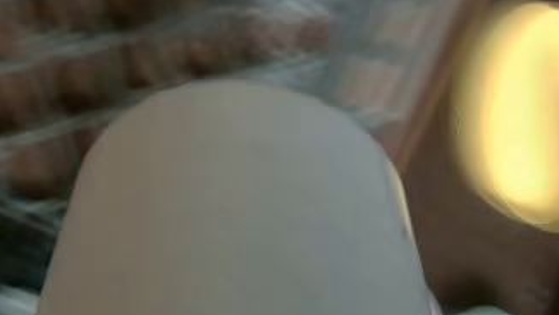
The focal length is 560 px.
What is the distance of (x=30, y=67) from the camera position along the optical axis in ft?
0.94

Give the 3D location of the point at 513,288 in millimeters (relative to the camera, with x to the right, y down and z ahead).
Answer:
(196, 111, 492)

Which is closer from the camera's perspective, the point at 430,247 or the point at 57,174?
the point at 57,174

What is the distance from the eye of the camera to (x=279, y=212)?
7.9 cm

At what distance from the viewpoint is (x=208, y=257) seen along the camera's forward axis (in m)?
0.07

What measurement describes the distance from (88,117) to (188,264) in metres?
0.25

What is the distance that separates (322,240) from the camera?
0.259 feet

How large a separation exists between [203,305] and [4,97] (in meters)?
0.26

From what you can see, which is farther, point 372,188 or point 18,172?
point 18,172

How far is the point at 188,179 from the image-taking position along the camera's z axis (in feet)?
0.27

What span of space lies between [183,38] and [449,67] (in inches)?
8.68

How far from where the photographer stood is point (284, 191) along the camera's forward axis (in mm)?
82

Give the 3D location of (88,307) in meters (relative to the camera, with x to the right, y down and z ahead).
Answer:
(-0.026, 0.020, 0.072)

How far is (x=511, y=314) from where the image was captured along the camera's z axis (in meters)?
0.49

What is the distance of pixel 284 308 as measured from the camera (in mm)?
70

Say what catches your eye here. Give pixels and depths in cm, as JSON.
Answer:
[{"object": "cup", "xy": [236, 272], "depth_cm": 7.1}]

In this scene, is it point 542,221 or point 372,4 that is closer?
point 372,4

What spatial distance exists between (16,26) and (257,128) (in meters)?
0.24
